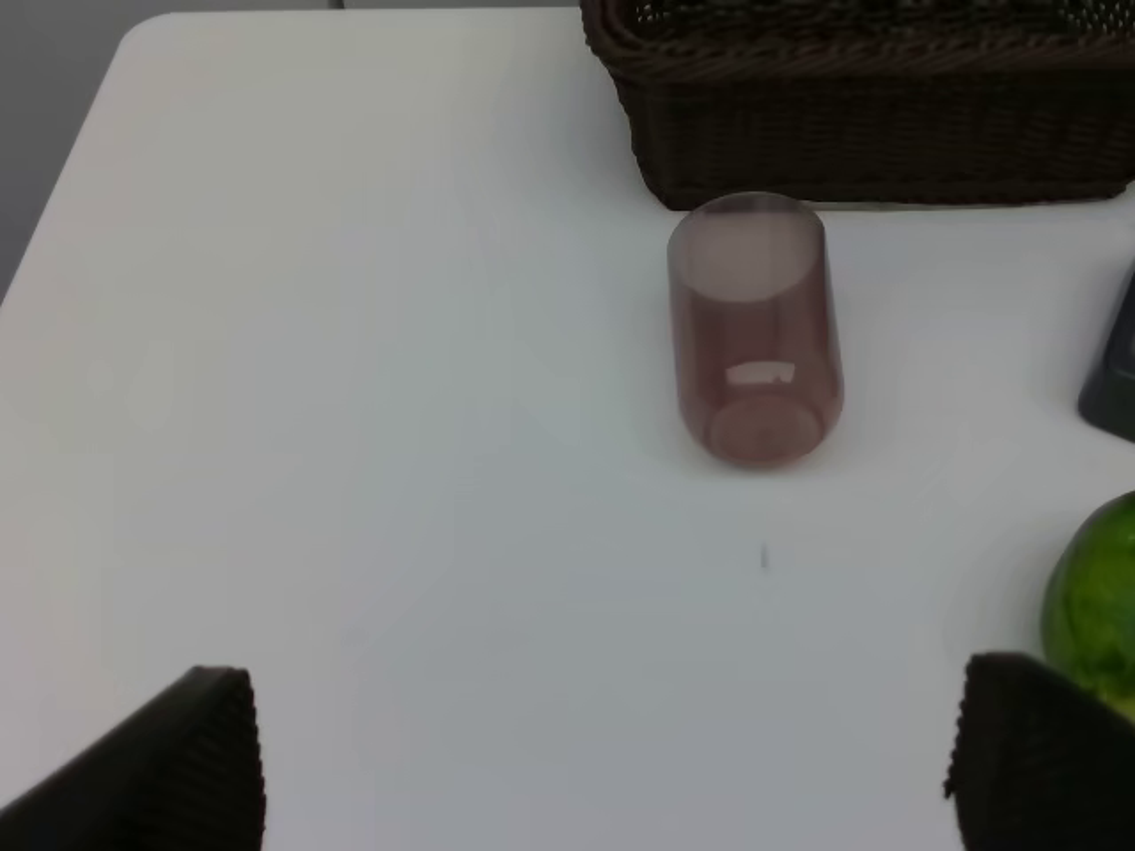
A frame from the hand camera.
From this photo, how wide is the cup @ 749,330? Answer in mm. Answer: 61 mm.
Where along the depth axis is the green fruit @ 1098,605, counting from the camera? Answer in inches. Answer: 13.1 in.
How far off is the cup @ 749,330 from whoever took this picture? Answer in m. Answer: 0.396 m.
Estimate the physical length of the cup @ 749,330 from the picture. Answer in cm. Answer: 11.2 cm.
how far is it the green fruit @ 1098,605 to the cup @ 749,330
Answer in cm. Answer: 14.7 cm.
